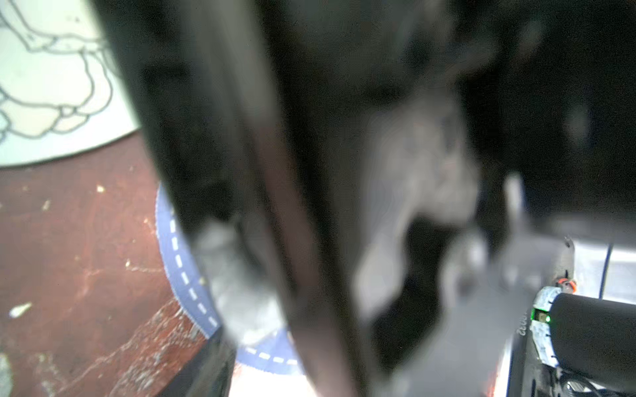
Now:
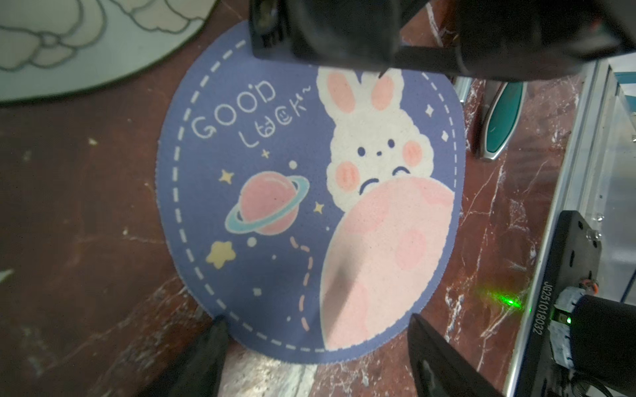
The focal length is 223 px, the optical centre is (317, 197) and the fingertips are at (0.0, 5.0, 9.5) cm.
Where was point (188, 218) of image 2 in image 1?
[183, 245]
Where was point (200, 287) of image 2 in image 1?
[194, 306]
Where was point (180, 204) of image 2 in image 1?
[176, 234]
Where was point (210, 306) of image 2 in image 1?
[204, 324]
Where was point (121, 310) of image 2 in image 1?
[123, 335]
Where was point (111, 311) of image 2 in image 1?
[114, 336]
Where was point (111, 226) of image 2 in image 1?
[116, 259]
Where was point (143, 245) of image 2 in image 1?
[144, 274]
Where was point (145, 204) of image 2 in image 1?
[144, 238]
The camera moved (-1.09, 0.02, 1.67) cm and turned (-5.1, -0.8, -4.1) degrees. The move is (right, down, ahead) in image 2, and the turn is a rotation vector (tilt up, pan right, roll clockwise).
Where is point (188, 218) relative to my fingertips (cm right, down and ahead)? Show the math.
Match in image 1: (183, 245)
Lens distortion: small
With the camera's turn undone = (183, 245) rotated by (5.1, 0.8, 4.1) degrees = (187, 215)
Shift in y = 215 - 218 = -3 px, too small to triangulate
Depth by eye ~ 9.3 cm
Right of the camera = (x - centre x) * depth / focal length = (188 - 317) * 9.3 / 223 = -5.4 cm
Down from the camera = (y - centre y) * depth / focal length = (218 - 197) * 9.3 / 223 = 0.9 cm
Offset = (right, down, depth) - fingertips = (-5.4, 0.9, 9.3) - (0.0, 5.0, 9.5) = (-5.4, -4.1, -0.2) cm
Between the fingers? no
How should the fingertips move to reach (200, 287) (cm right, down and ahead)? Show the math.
Match in image 1: (194, 306)
Lens distortion: small, but non-square pixels can throw off triangulation
Depth by eye ~ 9.4 cm
Right of the camera ~ -4.9 cm
Down from the camera ~ 3.6 cm
Offset = (right, down, depth) - fingertips = (-4.9, 3.6, 9.4) - (0.0, 5.0, 9.5) = (-4.9, -1.4, -0.1) cm
Between the fingers? maybe
